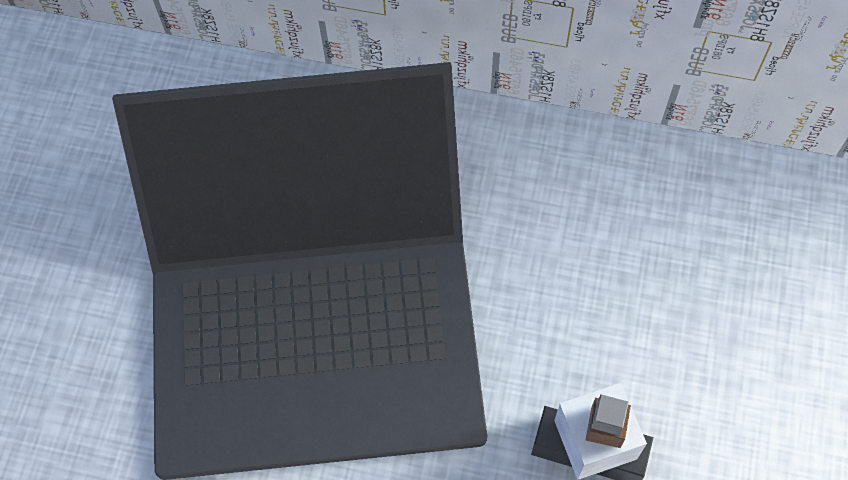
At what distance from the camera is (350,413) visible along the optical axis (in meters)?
1.161

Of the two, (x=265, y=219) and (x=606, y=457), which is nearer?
(x=606, y=457)

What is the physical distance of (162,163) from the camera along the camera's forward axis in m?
1.161

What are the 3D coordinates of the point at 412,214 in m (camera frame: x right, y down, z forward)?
(-0.012, -0.026, 1.212)

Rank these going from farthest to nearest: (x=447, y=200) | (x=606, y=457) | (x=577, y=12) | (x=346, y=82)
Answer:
(x=577, y=12) → (x=447, y=200) → (x=346, y=82) → (x=606, y=457)

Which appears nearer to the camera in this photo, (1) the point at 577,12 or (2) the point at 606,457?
(2) the point at 606,457

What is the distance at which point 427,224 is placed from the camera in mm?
1219

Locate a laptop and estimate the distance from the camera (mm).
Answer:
(305, 270), 1224 mm

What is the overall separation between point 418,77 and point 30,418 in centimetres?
51.7

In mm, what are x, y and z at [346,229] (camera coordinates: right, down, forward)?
(-80, -11, 1215)

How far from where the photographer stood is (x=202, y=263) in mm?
1225

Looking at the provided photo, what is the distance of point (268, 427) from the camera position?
1.157 meters

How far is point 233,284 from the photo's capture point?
121.8cm

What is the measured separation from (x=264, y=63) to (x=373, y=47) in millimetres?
164

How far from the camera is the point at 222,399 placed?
46.03 inches

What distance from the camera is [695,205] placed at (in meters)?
1.259

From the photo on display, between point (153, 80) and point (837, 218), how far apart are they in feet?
2.528

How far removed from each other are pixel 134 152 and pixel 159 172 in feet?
0.104
